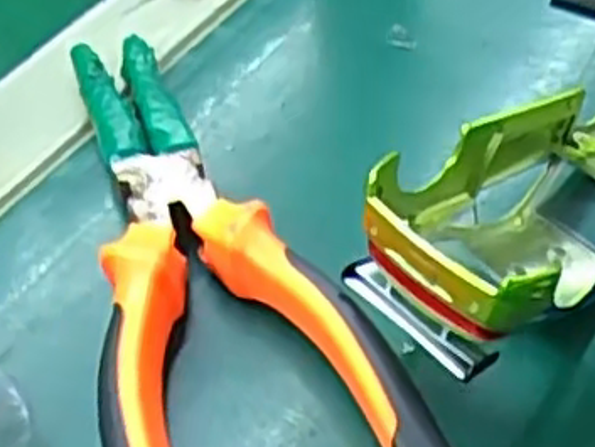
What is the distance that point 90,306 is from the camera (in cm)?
29.3

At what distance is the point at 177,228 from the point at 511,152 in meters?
0.095

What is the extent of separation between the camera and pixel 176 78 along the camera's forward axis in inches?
14.20

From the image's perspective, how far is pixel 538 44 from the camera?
377mm

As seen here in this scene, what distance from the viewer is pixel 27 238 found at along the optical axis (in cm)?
30.9

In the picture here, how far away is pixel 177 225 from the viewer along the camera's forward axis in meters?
0.289

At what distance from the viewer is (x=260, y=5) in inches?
14.95

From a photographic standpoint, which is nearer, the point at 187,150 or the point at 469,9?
the point at 187,150

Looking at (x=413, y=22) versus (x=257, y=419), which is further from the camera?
(x=413, y=22)

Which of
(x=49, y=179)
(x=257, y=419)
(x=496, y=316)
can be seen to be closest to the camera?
(x=496, y=316)

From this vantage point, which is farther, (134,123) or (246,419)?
(134,123)

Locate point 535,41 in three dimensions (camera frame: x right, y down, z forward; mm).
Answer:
(86, -65, 377)

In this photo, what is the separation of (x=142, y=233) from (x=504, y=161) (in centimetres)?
10.1

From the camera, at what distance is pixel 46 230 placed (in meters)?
0.310

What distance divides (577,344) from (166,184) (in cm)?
12.2

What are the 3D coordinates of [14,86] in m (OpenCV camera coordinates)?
(-0.091, -0.044, 0.347)

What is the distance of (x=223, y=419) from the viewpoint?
0.264 metres

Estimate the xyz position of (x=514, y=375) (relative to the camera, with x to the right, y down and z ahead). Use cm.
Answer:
(5.6, 3.9, 26.8)

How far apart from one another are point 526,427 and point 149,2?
208 millimetres

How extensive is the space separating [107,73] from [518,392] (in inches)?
6.49

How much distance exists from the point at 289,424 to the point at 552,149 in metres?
0.114

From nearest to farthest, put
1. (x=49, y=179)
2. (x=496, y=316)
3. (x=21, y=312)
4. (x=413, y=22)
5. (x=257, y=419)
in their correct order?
(x=496, y=316) < (x=257, y=419) < (x=21, y=312) < (x=49, y=179) < (x=413, y=22)

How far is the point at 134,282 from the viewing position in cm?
26.7
